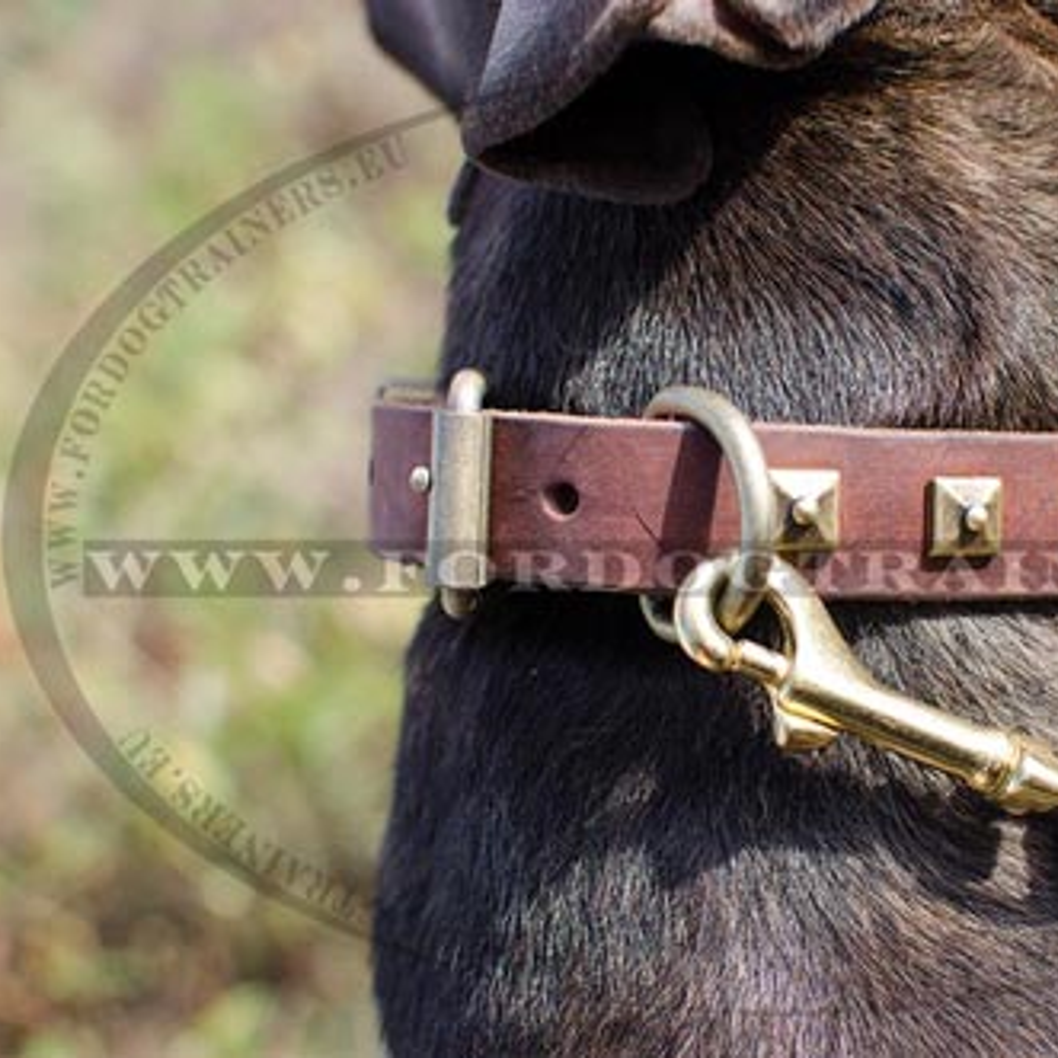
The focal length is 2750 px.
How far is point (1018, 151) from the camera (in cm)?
52.4
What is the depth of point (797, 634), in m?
0.485
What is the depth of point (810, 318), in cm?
50.9
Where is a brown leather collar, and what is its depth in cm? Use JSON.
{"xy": [832, 503], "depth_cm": 49.4}
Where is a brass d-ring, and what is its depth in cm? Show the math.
Location: (746, 493)
Opposite edges: (717, 394), (736, 631)
Apparent size = √((736 - 717)² + (631 - 394)²) = 238 px
Actual size ≈ 4.2 cm
Distance = focal length × actual size / apparent size = 2750 × 4.2 / 238 = 48.5 cm
